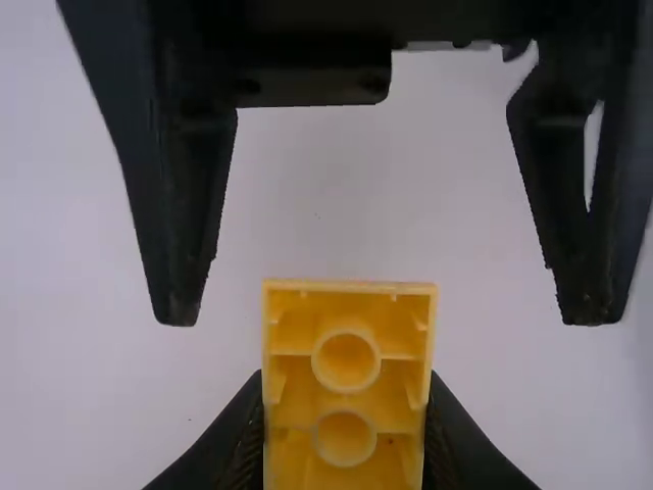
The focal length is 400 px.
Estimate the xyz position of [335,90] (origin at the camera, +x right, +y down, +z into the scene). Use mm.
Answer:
(0, -51, 127)

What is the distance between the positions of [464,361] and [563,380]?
72 mm

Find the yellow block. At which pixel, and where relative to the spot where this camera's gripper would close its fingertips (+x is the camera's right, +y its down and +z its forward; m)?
[346,387], offset (0.001, -0.010, -0.024)

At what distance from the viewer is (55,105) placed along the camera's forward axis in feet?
1.09

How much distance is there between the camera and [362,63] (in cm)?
11.8

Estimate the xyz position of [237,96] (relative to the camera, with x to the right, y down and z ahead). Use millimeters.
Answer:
(-32, -50, 129)

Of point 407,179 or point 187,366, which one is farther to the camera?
point 407,179

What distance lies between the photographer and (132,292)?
28.5 centimetres

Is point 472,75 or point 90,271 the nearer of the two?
point 90,271

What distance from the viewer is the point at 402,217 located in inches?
12.50

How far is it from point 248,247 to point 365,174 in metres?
0.11

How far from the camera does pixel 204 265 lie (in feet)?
0.31

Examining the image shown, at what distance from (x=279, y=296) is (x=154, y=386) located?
237 mm

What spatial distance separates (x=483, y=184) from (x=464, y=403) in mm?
174

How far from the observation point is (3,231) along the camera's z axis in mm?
295

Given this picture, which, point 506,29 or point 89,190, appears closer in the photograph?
point 506,29

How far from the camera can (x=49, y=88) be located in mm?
338

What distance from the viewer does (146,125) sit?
7.4cm
